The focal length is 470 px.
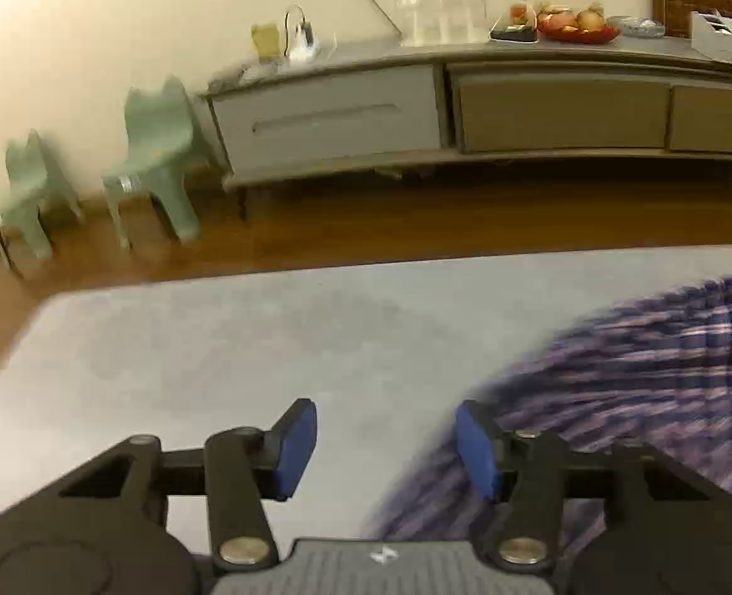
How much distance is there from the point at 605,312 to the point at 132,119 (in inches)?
64.72

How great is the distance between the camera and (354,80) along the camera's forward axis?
3.580 ft

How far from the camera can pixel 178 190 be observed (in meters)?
1.39

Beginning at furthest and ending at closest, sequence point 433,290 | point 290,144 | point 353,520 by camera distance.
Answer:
point 290,144 > point 433,290 > point 353,520

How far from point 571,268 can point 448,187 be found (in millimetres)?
1062

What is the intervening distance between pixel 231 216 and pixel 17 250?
1.23 m

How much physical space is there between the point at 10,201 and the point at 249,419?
1985 mm

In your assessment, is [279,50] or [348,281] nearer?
[348,281]

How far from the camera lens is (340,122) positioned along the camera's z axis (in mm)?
1166

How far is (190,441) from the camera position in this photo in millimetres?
251

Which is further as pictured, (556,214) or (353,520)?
(556,214)

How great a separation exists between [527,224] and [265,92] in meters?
0.76

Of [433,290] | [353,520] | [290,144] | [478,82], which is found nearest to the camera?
[353,520]

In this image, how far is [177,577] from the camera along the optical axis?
0.175ft

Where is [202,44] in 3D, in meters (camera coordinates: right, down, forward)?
(-0.550, -0.842, 1.339)

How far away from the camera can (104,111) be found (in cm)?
151.1

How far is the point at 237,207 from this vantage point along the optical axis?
4.826 ft

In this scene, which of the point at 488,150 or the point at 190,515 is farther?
the point at 488,150

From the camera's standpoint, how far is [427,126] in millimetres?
1138

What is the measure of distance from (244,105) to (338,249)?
1.560 ft

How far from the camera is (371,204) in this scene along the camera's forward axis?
1.33m

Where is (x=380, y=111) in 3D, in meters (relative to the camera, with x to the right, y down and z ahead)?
(0.035, -0.474, 1.131)

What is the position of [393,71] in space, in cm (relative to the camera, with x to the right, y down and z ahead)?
(6.5, -55.5, 106.2)
